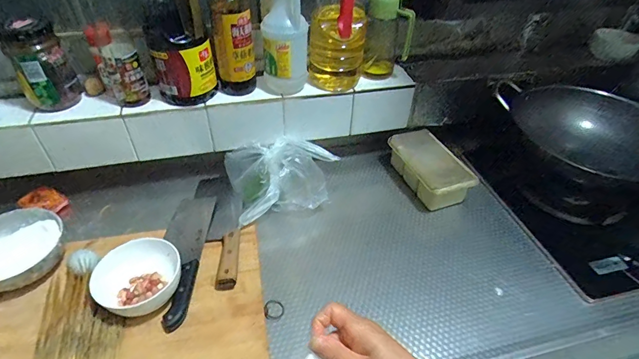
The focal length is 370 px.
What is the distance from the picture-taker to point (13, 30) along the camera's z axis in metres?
0.60

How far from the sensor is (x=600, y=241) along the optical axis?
101.5 centimetres

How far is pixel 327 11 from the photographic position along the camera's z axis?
2.416 feet

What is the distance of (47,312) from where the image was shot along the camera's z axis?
1.862 ft

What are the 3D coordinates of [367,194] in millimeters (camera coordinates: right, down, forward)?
(109, 33, 846)

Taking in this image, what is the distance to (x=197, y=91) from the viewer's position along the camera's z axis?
0.71 m

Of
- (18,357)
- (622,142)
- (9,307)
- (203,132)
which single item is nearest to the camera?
(18,357)

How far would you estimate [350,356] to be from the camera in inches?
13.19

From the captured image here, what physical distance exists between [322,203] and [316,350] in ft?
1.52

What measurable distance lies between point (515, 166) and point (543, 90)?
194mm

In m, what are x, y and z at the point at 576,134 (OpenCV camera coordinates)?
(0.622, -0.108, 0.902)

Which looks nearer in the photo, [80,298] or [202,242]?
[80,298]

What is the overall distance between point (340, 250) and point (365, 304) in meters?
0.12

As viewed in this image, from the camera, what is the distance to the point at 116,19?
0.65 m

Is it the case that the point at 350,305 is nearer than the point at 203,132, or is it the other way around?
the point at 350,305

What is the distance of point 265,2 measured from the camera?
29.24 inches

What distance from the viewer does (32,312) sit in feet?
1.93

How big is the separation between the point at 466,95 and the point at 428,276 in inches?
17.91

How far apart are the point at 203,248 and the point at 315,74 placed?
0.42 metres

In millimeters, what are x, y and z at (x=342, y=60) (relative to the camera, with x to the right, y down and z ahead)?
(49, -249, 780)

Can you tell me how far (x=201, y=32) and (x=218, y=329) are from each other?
0.50 meters

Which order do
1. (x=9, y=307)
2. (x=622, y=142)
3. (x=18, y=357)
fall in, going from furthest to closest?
1. (x=622, y=142)
2. (x=9, y=307)
3. (x=18, y=357)
